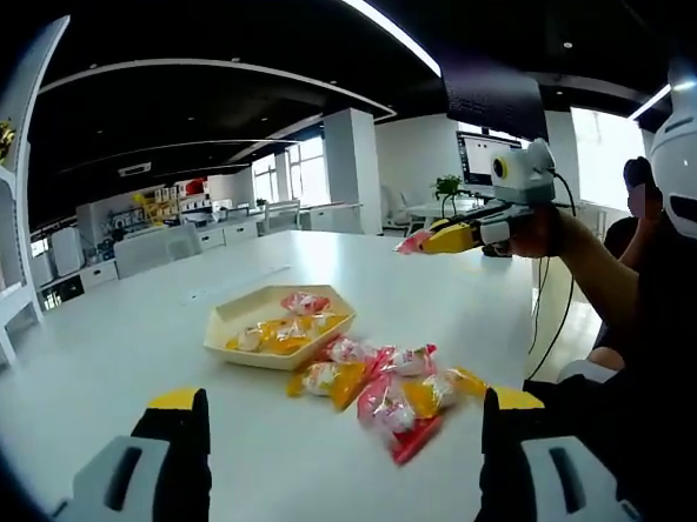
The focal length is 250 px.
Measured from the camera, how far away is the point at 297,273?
60.3 centimetres

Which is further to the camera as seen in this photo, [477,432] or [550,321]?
[550,321]

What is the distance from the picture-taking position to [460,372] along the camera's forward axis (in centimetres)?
20.0

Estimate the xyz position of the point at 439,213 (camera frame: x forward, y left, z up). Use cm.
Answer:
(217.9, -85.0, 44.8)

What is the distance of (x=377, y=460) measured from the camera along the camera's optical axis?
0.140 m

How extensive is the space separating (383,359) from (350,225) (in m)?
3.798

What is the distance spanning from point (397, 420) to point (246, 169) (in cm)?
641.5

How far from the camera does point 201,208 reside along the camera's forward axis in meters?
5.810

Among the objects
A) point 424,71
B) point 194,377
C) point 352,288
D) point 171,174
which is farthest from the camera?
point 171,174

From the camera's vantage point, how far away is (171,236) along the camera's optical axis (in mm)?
949

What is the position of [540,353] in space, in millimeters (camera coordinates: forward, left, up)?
(1087, -1170, -545)

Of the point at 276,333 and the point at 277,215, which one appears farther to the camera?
the point at 277,215

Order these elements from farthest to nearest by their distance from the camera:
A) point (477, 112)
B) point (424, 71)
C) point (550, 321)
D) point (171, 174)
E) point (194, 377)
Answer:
1. point (171, 174)
2. point (424, 71)
3. point (550, 321)
4. point (477, 112)
5. point (194, 377)

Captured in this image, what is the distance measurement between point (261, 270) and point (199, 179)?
20.628 feet

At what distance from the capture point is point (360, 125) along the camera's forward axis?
13.342 feet

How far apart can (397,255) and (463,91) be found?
65.1 centimetres

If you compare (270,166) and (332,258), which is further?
(270,166)

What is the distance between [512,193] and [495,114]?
749mm

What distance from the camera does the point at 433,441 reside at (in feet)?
0.487

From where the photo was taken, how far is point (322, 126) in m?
4.892

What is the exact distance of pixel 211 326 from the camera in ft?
0.964

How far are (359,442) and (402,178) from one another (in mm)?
5129

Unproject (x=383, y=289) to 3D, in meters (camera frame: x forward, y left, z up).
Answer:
(0.460, -0.065, -0.054)
